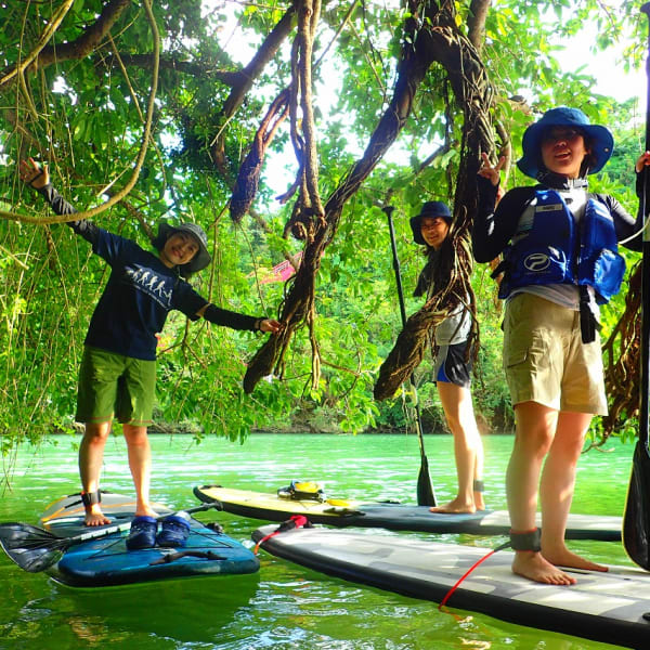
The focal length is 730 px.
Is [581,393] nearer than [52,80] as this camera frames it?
Yes

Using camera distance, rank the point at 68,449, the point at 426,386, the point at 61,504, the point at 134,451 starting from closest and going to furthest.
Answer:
1. the point at 134,451
2. the point at 61,504
3. the point at 68,449
4. the point at 426,386

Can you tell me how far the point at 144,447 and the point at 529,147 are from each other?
207 cm

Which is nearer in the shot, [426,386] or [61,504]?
[61,504]

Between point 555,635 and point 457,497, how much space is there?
185cm

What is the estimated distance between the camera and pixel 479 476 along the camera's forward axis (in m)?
3.93

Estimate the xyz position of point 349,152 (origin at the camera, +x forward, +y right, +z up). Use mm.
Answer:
(6293, 211, 1494)

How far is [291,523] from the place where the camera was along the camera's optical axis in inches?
135

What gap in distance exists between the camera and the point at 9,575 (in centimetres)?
285

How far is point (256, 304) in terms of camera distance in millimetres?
6625

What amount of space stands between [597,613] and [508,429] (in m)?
21.7

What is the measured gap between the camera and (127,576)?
249cm

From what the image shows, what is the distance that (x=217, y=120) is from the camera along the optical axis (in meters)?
4.93

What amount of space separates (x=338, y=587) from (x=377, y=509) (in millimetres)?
1441

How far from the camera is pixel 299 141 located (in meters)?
3.14

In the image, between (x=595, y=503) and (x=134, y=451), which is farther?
(x=595, y=503)

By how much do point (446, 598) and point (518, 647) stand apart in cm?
39

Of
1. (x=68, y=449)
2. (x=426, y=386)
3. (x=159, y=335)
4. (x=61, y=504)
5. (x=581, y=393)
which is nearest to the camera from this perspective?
(x=581, y=393)

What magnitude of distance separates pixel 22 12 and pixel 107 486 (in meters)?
3.74

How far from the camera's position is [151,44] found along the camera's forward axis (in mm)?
3877

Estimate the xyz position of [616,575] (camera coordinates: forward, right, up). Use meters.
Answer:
(2.26, 0.91, -0.78)

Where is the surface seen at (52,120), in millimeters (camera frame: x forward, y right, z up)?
(3422, -1281, 960)

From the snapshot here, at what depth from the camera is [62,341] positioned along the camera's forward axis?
4496 millimetres
